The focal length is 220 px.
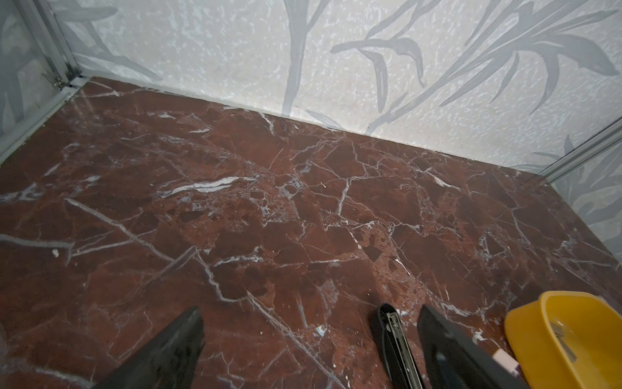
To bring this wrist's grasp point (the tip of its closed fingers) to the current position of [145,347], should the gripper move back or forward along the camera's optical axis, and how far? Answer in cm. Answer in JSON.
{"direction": "back", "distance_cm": 2.3}

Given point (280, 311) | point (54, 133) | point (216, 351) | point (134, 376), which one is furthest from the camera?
point (54, 133)

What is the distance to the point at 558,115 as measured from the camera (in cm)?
53.3

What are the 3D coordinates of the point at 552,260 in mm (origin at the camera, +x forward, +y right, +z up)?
(434, 483, -125)

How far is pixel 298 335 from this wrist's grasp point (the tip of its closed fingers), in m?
0.170

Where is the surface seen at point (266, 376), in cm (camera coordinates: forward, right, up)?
(21.0, -4.2, -16.4)

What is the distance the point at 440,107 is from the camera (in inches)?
19.68

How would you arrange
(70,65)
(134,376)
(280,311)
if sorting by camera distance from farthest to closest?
1. (70,65)
2. (280,311)
3. (134,376)

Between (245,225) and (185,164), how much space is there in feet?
0.419

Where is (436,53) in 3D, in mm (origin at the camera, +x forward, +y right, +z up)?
(417, 241, 250)

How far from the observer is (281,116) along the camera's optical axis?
18.34 inches

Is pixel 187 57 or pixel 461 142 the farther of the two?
pixel 461 142

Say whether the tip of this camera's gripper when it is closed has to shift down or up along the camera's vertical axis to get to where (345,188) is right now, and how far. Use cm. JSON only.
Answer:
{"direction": "up", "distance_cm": 5.9}

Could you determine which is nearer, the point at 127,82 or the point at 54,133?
the point at 54,133

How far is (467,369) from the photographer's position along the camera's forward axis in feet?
0.211

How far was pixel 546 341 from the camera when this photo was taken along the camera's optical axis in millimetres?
255

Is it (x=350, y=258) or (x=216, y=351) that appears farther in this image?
(x=350, y=258)

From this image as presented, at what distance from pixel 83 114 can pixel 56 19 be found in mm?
166

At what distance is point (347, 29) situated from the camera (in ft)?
1.245

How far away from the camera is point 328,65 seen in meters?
0.421

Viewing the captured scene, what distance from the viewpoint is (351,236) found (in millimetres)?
331

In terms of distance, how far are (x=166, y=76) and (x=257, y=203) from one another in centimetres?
31.3

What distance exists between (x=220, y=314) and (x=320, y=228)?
6.35 inches

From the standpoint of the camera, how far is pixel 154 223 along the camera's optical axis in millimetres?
260

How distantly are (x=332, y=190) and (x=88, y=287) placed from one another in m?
0.314

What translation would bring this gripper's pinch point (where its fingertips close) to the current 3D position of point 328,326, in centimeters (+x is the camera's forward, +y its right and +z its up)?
(15.6, 2.2, -9.1)

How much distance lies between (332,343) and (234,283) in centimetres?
12.6
